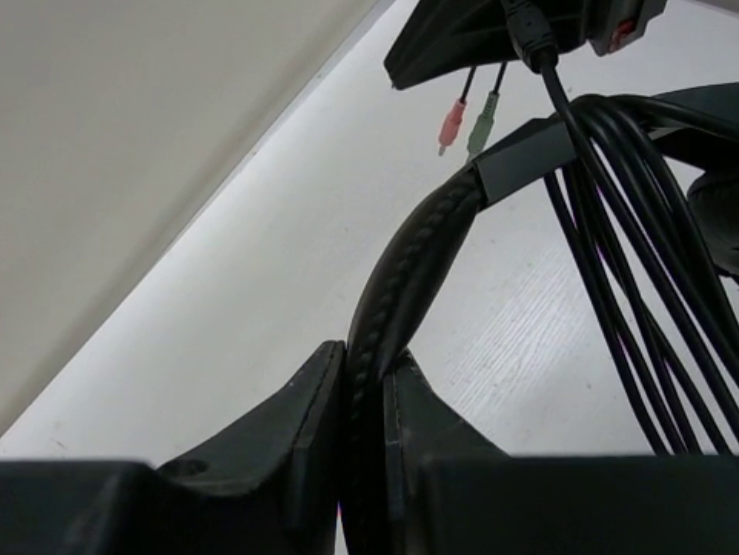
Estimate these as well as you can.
If you measured from the camera, how much farther would the spot at (389, 56) be than the spot at (318, 448), in inches?
6.7
distance camera the spot at (211, 548)
I need it in inches.
1.7
What's the distance to the spot at (430, 329) from the camera position, in inches?
23.0
Estimate the true distance between the spot at (268, 375) and the spot at (389, 56). I need it in inches.
16.3
Work out how far the spot at (268, 375) is from the camera's viewpoint. I need it in inches.
23.9
How far into the scene is the spot at (60, 134), counting from the camera, in inches?
21.9
Depth estimate for the spot at (324, 279), please. I need it in inches.
25.1
